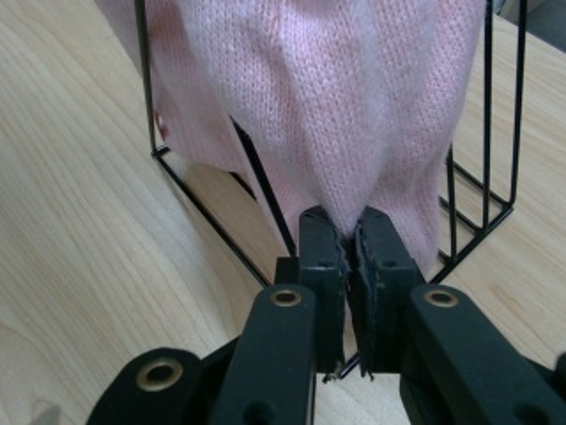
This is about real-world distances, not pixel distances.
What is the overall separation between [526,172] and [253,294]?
210mm

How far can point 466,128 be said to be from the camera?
0.286 metres

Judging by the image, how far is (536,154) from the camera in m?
0.272

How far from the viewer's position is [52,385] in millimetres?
201

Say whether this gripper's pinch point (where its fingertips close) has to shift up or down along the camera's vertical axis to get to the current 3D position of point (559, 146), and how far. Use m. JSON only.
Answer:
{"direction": "up", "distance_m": 0.057}

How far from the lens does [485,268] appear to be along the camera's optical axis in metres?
0.227

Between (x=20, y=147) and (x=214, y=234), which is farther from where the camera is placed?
(x=20, y=147)

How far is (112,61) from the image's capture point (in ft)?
1.073

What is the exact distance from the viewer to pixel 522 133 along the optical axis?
0.283m

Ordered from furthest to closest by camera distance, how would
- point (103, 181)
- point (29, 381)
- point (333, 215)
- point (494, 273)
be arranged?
1. point (103, 181)
2. point (494, 273)
3. point (29, 381)
4. point (333, 215)

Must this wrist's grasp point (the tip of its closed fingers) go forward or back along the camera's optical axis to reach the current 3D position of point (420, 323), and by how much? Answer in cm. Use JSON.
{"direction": "back", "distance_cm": 4.8}

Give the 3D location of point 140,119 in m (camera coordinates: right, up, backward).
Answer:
(-0.105, 0.069, -0.293)

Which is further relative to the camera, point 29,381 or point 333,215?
point 29,381

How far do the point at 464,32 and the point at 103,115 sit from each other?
0.891 ft

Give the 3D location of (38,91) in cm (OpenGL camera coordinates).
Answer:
(-19.0, 9.4, -31.1)

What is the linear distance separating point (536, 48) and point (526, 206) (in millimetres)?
182

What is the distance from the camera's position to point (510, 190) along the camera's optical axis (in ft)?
0.790

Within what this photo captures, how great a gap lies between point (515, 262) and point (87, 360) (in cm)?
25.1

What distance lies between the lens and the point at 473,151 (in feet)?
0.901

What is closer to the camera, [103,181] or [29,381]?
[29,381]

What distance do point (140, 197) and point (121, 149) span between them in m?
0.046

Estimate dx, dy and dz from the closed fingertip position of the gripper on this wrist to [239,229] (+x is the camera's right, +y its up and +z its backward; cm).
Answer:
(-4.3, -0.4, -13.3)

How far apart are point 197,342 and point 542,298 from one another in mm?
200

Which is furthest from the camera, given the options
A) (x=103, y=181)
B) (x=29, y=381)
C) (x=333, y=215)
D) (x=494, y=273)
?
(x=103, y=181)

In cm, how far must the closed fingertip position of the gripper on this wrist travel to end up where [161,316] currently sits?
14.4

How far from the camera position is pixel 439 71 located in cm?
9.2

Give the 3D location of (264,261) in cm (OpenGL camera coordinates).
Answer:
(-1.1, -2.9, -23.2)
